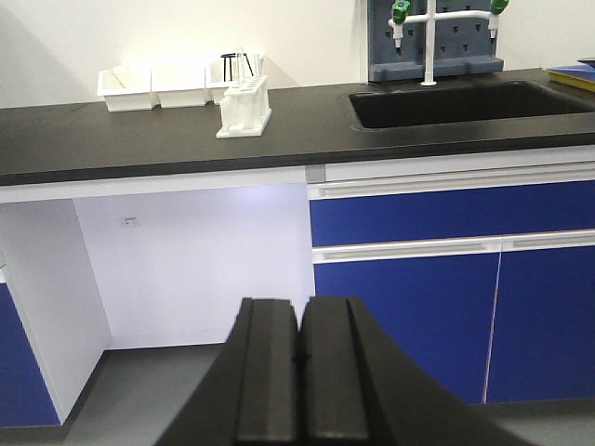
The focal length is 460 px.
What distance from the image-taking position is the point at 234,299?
140.7 cm

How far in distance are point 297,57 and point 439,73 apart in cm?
45.2

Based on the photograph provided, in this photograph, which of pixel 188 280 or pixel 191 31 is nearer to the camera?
pixel 188 280

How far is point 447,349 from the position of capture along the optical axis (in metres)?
1.061

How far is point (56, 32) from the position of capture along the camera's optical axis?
1.497 meters

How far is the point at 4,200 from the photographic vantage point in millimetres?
925

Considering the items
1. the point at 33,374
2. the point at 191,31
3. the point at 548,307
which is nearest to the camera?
the point at 548,307

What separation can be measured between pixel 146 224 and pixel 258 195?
0.331m

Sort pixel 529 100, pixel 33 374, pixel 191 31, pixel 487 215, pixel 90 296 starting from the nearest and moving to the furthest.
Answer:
pixel 487 215
pixel 33 374
pixel 529 100
pixel 90 296
pixel 191 31

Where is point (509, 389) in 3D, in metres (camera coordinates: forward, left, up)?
(1.109, -0.504, -0.432)

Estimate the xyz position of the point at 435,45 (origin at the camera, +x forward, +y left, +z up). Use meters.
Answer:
(1.468, -0.434, 0.520)

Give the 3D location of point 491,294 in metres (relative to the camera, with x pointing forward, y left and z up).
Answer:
(1.003, -0.417, -0.185)

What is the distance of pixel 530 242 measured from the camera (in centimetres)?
95.7

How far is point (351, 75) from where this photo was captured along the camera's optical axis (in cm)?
153.6

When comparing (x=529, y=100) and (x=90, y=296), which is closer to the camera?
(x=529, y=100)

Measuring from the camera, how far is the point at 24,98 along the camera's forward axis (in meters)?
1.584

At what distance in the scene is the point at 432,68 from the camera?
137.4cm

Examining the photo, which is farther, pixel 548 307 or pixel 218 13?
pixel 218 13

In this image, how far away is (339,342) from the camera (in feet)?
0.317

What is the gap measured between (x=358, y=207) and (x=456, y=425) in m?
0.867

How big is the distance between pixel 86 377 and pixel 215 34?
1.122 meters

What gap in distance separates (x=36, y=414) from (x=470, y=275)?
113.4cm

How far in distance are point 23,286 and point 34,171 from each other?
0.335 meters
